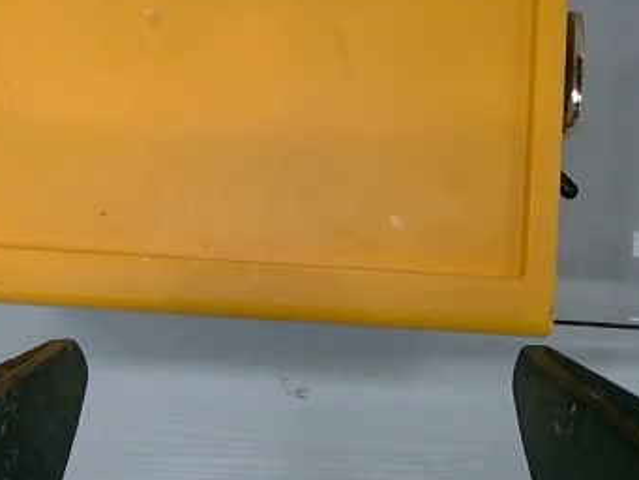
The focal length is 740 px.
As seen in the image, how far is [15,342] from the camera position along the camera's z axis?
1.417 feet

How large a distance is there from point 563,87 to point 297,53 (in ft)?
0.240

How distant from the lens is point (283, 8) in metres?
0.205

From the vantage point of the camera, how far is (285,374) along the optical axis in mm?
423

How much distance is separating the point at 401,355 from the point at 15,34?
0.282 metres

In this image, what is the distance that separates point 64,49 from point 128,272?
0.214 feet

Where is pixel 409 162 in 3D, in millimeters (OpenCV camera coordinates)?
(24, -21, 199)

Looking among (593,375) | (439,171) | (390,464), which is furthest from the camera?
(390,464)

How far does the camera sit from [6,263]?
0.196 m

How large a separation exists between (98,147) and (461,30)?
0.343ft

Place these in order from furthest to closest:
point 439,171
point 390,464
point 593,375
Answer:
point 390,464, point 439,171, point 593,375

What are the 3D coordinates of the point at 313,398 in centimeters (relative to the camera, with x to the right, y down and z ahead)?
(-0.3, 9.2, 42.2)

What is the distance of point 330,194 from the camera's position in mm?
199

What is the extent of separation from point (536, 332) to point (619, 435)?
0.096 m

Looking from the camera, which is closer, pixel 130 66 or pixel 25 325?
pixel 130 66

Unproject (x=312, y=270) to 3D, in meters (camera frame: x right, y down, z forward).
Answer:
(-0.002, 0.008, 0.195)

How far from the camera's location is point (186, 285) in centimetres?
19.5

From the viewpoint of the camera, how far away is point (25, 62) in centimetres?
20.5

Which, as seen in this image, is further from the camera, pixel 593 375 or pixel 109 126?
pixel 109 126

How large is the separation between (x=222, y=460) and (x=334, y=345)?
0.305 ft

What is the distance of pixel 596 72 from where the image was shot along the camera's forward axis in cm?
43.4

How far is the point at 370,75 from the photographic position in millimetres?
202

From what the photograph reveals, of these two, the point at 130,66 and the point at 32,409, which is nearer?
the point at 32,409
